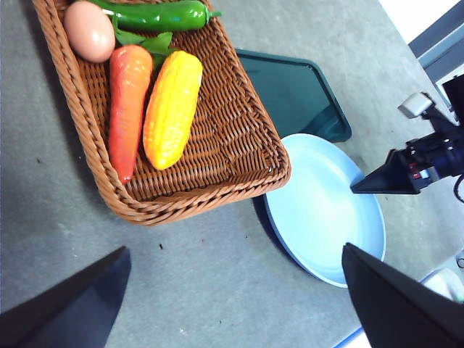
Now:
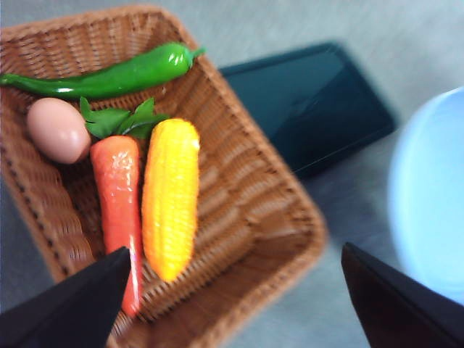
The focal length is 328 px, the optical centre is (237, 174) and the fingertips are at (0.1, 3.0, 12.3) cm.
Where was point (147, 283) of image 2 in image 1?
[137, 175]
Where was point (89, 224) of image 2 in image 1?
[95, 112]
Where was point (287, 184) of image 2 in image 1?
[268, 128]
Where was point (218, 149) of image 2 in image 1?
[214, 95]
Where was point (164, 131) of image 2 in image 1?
[178, 57]
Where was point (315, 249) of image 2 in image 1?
[283, 175]
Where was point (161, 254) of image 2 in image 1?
[160, 141]
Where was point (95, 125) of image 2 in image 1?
[121, 37]
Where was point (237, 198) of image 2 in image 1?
[222, 138]
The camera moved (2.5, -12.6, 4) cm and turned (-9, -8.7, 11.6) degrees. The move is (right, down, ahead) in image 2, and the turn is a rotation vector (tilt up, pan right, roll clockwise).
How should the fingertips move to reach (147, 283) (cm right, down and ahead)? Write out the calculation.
Match in image 1: (137, 175)
Lens distortion: small
Corrected for the turn = (137, 175) rotated by (9, 8.7, -11.6) degrees = (186, 139)
Disparity in y = 139 − 283 = -144 px
Pixels from centre = 139 − 174 = -35 px
Depth = (focal length × move down − pixels from centre × move ahead) ÷ disparity = (328 × (-12.6) − (-35) × 4) ÷ (-144) = (-4132.8 − (-140)) ÷ (-144) = -3992.8 ÷ (-144) = 27.7 cm
Right of the camera = (x − centre x) × depth ÷ focal length = (147 − 237) × 27.7 ÷ 328 = -7.6 cm
Down from the camera = (y − centre y) × depth ÷ focal length = (283 − 174) × 27.7 ÷ 328 = 9.2 cm
Offset = (right, down, depth) − fingertips = (-7.6, 9.2, 27.7) − (0.1, 3.0, 12.3) = (-7.7, 6.2, 15.4) cm
Between the fingers? no
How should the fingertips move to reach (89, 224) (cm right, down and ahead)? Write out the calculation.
Match in image 1: (95, 112)
Lens distortion: small
Corrected for the turn = (95, 112) rotated by (9, 8.7, -11.6) degrees = (133, 87)
Disparity in y = 87 − 224 = -137 px
Pixels from centre = 87 − 174 = -87 px
Depth = (focal length × move down − pixels from centre × move ahead) ÷ disparity = (328 × (-12.6) − (-87) × 4) ÷ (-137) = (-4132.8 − (-348)) ÷ (-137) = -3784.8 ÷ (-137) = 27.6 cm
Right of the camera ≈ -12.3 cm
Down from the camera ≈ 4.2 cm
Offset = (right, down, depth) − fingertips = (-12.3, 4.2, 27.6) − (0.1, 3.0, 12.3) = (-12.4, 1.2, 15.3) cm
Between the fingers? no
